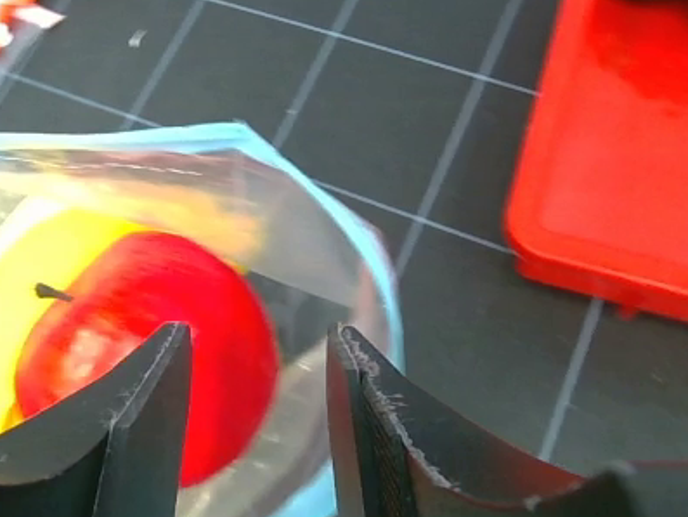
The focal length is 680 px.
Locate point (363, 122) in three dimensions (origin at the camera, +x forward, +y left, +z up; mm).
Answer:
(445, -11, 88)

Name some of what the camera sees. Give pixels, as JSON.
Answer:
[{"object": "red fruit", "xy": [175, 287]}]

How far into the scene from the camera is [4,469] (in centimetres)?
6.6

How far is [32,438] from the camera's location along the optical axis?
0.08 meters

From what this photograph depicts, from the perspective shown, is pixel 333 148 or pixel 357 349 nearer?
pixel 357 349

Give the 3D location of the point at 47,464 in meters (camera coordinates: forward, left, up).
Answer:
(0.070, 0.032, -0.022)

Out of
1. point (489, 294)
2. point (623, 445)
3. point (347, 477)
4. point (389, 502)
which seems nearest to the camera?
point (389, 502)

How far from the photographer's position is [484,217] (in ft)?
1.37

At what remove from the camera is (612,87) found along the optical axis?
1.444 ft

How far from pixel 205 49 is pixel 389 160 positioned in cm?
15.7

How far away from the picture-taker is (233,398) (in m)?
0.19

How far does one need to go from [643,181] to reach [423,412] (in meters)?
0.36

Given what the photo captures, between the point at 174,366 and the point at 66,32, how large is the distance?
0.45 m

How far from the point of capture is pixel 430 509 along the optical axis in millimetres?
62

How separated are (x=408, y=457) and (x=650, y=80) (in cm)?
42.5

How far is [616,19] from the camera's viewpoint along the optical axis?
0.46 metres

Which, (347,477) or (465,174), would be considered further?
(465,174)

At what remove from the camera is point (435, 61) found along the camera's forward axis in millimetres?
459
